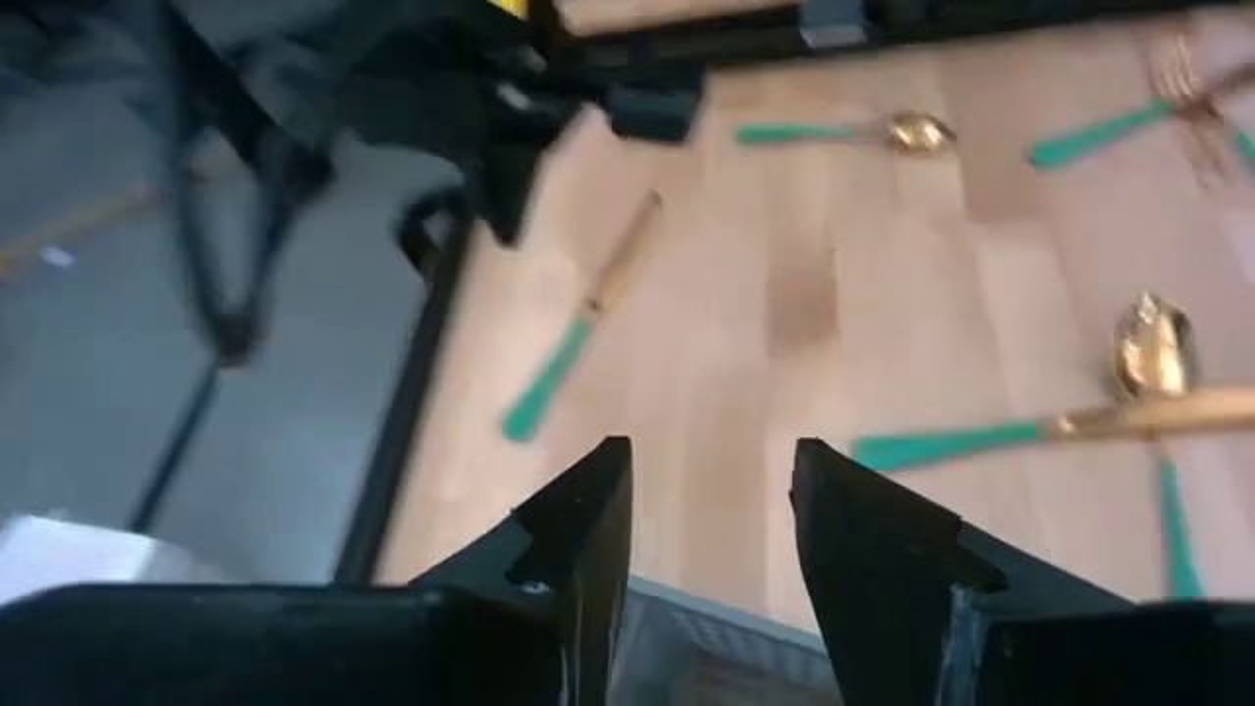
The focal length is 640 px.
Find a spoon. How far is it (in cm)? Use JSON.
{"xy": [912, 130], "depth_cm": 49.2}
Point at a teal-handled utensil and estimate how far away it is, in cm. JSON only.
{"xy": [524, 414], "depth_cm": 44.3}
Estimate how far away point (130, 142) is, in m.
2.671
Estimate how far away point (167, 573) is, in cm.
117.1
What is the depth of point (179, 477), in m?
1.640
